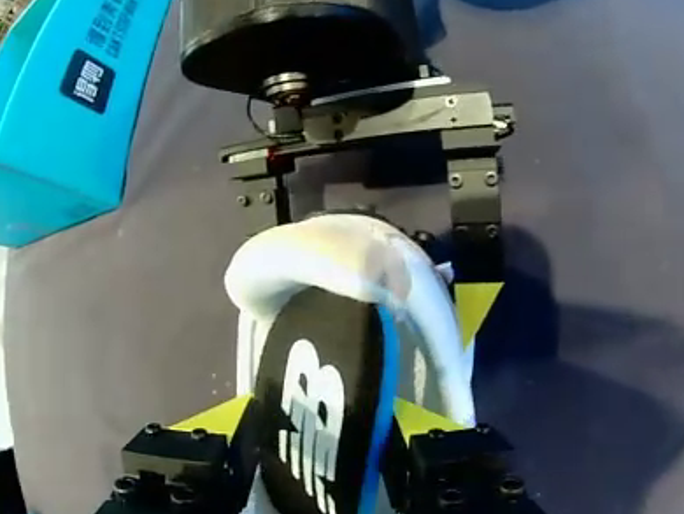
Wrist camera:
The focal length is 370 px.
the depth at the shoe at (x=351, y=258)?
Approx. 0.098 m
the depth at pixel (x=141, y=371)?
Approx. 0.255 m
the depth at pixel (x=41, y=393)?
Approx. 0.312 m
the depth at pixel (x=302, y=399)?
Approx. 0.109 m
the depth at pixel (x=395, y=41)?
Approx. 0.095 m
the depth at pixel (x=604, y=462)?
Approx. 0.142 m
